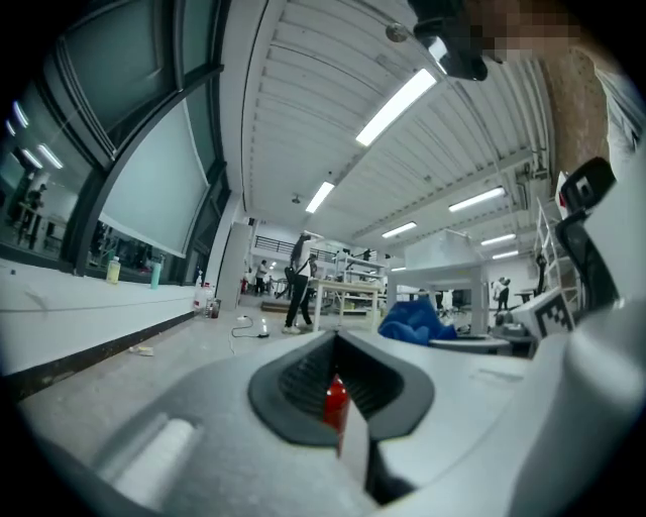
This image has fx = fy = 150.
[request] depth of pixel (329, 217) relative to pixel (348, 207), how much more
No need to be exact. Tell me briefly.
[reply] Seen from the camera, pixel (329, 217) lies further off than pixel (348, 207) by about 0.6 m.
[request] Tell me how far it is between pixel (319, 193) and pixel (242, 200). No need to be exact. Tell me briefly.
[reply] Measured point to point, pixel (319, 193) and pixel (242, 200) are 2.0 m apart.
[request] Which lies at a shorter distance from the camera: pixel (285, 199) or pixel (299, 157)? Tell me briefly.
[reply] Of the two, pixel (285, 199) and pixel (299, 157), the one nearest the camera is pixel (299, 157).
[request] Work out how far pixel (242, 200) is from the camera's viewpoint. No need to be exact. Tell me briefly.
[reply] Along the camera's viewing axis, pixel (242, 200) is 3.3 m out.
